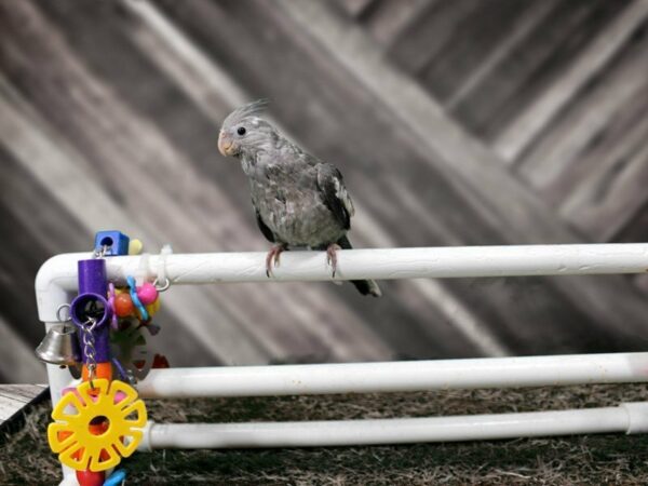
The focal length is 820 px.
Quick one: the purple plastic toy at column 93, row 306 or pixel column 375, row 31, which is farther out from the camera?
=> Pixel column 375, row 31
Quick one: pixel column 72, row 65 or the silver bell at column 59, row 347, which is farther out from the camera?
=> Pixel column 72, row 65
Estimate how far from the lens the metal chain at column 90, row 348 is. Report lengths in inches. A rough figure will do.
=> Around 24 in
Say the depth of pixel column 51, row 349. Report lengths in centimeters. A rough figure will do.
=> Around 60 cm
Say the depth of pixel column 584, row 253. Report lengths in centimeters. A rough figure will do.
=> Around 65 cm
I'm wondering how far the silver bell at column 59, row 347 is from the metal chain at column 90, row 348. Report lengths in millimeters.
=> Around 22 mm
